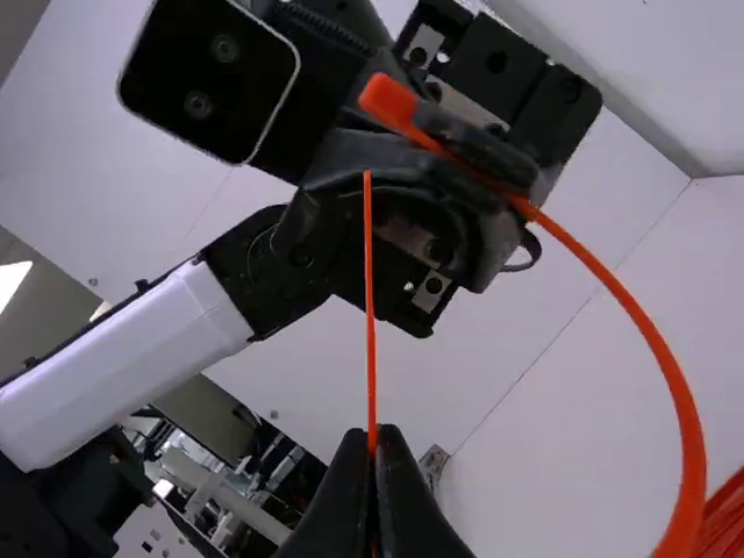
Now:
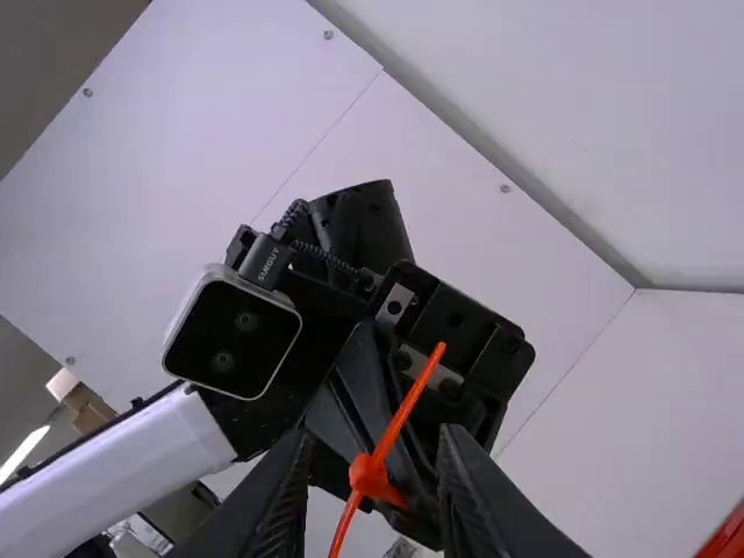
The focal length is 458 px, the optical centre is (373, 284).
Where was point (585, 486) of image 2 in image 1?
[629, 386]
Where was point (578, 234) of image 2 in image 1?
[626, 119]
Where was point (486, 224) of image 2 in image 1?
hidden
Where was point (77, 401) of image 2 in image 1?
hidden
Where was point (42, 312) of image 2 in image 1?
[58, 231]
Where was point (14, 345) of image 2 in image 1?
[55, 282]
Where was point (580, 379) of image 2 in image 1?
[624, 280]
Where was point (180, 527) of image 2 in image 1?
[224, 444]
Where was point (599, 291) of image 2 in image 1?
[648, 184]
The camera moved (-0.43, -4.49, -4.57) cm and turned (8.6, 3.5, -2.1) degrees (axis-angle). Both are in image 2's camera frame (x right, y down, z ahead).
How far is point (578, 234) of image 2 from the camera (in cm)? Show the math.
Same point in image 1: (626, 119)
Lens distortion: small
With the camera's turn undone = (626, 119) rotated by (-8.6, -3.5, 2.1) degrees = (586, 205)
Disparity in y = 205 - 234 = -29 px
Pixels from centre = 205 - 284 = -79 px
Depth = (focal length · move down - pixels from centre · move ahead) / disparity = (458 · (-4.49) - (-79) · (-4.57)) / (-29) = (-2056.42 - 361.03) / (-29) = -2417.45 / (-29) = 83.4 cm
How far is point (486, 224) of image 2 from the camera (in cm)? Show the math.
Same point in image 1: hidden, so can't triangulate
Estimated depth ≈ 81.1 cm
